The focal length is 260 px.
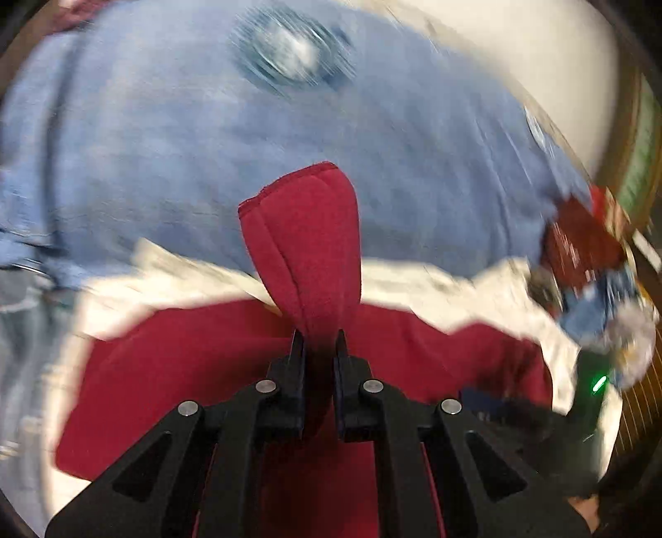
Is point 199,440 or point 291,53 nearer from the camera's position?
point 199,440

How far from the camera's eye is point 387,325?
0.915ft

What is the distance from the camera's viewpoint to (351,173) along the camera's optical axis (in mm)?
281

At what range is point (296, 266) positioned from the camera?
0.110 meters

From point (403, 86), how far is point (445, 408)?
34.5 cm

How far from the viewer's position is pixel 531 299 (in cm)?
41.3

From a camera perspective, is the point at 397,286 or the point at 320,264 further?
the point at 397,286

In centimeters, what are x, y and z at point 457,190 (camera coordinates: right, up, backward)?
(20.6, 11.8, -32.6)

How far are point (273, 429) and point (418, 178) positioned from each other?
327 millimetres

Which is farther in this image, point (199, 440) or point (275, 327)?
point (275, 327)

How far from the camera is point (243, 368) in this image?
0.633ft

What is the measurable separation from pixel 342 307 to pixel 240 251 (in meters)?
0.186

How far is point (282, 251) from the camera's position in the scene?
10.7 cm

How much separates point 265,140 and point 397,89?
183mm

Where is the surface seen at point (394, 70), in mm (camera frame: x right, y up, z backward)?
(97, 257, -241)

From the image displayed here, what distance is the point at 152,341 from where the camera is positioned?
18.6 centimetres

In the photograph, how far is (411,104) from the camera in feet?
0.869

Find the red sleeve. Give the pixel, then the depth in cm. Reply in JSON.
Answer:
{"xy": [301, 244], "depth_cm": 11.1}
